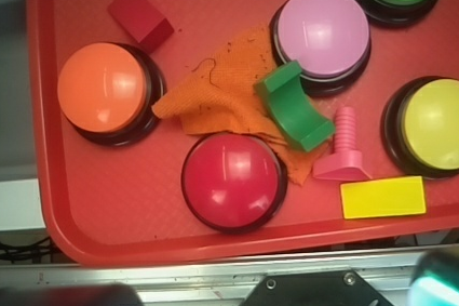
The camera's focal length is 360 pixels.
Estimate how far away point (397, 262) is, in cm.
29.3
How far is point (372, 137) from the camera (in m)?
0.306
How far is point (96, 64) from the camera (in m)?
0.269
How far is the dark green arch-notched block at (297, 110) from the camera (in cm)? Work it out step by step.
True size ~ 6.2 cm
Edges: (273, 70), (318, 145)
Apparent size = sqrt((318 - 273)**2 + (145 - 70)**2) = 87 px
Depth = focal length * true size / apparent size = 360 * 6.2 / 87 = 25.7 cm
